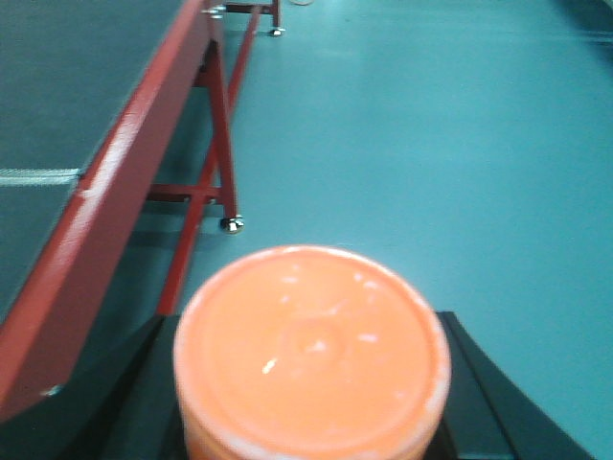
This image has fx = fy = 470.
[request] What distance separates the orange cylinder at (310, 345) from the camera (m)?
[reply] Approx. 0.095 m.
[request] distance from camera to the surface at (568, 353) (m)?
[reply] Approx. 1.246 m.
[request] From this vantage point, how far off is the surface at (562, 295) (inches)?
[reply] Approx. 53.9 in.
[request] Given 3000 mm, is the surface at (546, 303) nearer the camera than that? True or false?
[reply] True.
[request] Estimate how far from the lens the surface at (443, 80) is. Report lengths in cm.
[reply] Approx. 213.6 cm.
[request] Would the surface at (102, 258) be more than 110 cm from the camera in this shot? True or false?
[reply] False.
